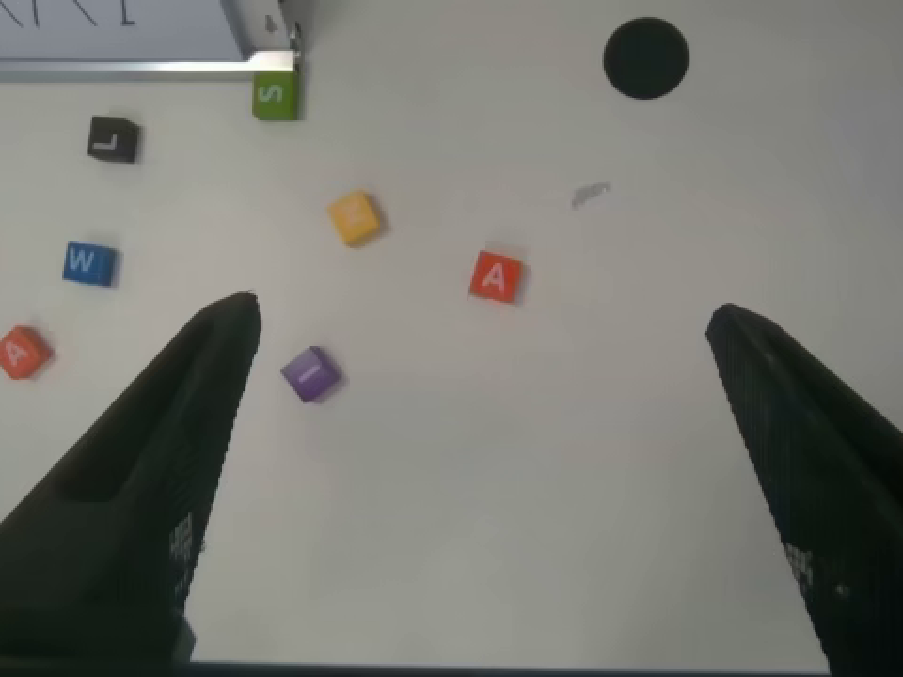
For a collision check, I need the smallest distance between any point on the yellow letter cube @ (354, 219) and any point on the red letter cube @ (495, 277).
3 inches

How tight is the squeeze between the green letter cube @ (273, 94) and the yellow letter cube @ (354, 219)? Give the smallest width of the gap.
3 inches

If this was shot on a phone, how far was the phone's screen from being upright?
86 deg

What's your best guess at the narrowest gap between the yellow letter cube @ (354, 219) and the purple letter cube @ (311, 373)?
3 inches

